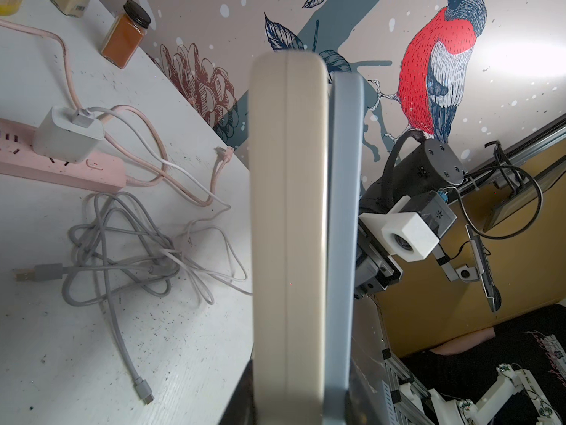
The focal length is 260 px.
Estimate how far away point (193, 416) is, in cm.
30.5
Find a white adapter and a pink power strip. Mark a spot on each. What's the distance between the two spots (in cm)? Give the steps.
White adapter: at (70, 132), depth ~ 26.8 cm
Pink power strip: at (1, 142), depth ~ 26.2 cm
Difference in the image plane ~ 6.5 cm
Depth difference = 26.8 - 26.2 = 0.6 cm
Distance = sqrt(difference in the image plane**2 + depth difference**2) = sqrt(6.5**2 + 0.6**2) = 6.5 cm
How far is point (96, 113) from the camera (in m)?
0.416
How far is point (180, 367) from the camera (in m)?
0.322
